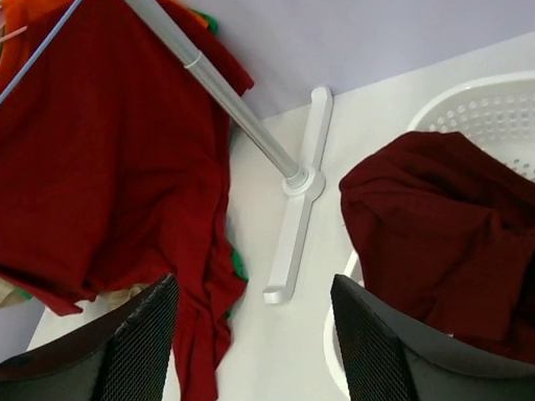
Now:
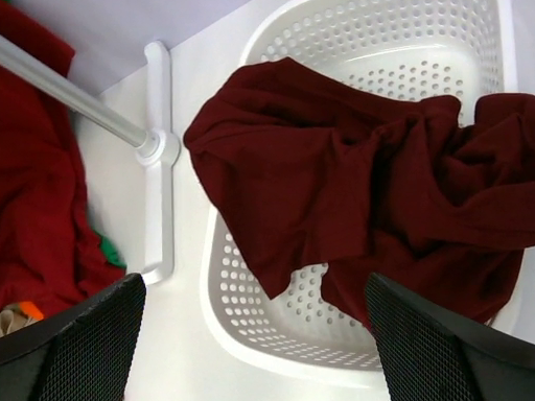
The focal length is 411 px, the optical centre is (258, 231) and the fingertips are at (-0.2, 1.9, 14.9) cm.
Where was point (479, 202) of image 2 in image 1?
out of view
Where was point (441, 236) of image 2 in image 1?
out of view
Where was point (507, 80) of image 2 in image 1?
out of view
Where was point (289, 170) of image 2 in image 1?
[437, 238]
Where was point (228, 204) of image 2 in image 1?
[368, 253]
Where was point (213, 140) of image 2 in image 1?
[369, 193]
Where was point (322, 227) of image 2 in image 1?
[454, 298]
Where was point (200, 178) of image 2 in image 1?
[346, 222]
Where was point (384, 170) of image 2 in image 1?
out of view
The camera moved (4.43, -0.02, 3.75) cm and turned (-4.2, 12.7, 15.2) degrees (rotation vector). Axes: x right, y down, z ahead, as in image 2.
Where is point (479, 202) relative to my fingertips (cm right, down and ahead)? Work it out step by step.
In image 1: out of view, so can't triangulate
Depth by eye ~ 21.1 cm
Right of the camera ~ 11.5 cm
Down from the camera ~ -1.5 cm
From the fingertips = (right, down, depth) - fingertips = (11.5, -1.5, 21.1) - (-0.2, 1.9, 14.9) = (11.7, -3.4, 6.2) cm
Between the fingers? no
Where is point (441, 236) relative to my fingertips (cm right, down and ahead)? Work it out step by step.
In image 1: out of view, so can't triangulate
Depth by eye ~ 22.7 cm
Right of the camera = (x - centre x) * depth / focal length = (441 - 258) * 22.7 / 411 = 10.1 cm
Down from the camera = (y - centre y) * depth / focal length = (236 - 231) * 22.7 / 411 = 0.3 cm
From the fingertips = (right, down, depth) - fingertips = (10.1, 0.3, 22.7) - (-0.2, 1.9, 14.9) = (10.3, -1.6, 7.8) cm
Between the fingers? no
